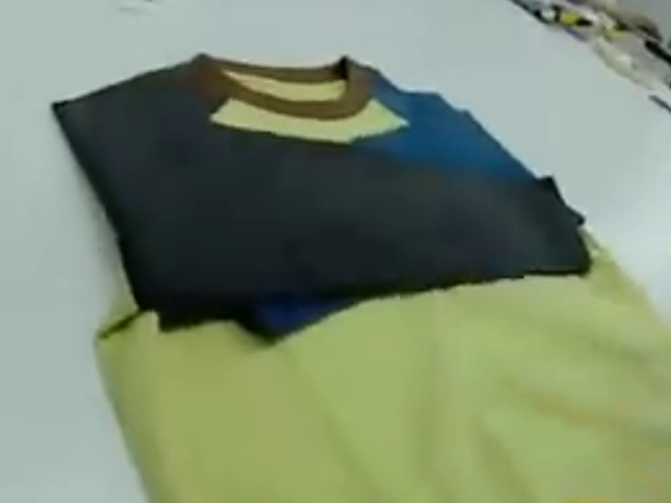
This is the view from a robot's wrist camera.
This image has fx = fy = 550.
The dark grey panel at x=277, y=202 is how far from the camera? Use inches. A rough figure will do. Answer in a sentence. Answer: The depth of the dark grey panel at x=277, y=202 is 10 inches.
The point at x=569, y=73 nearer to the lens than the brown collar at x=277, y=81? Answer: No.
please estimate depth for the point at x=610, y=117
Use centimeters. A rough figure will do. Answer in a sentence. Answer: The point at x=610, y=117 has a depth from the camera of 75 centimeters.
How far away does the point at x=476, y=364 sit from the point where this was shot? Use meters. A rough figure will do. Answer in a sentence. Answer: Along the camera's viewing axis, the point at x=476, y=364 is 0.25 meters out.
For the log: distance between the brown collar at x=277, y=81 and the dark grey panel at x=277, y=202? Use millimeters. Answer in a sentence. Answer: The actual distance between the brown collar at x=277, y=81 and the dark grey panel at x=277, y=202 is close to 140 millimeters.
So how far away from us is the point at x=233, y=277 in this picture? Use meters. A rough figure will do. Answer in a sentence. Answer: The distance from the camera to the point at x=233, y=277 is 0.21 meters.
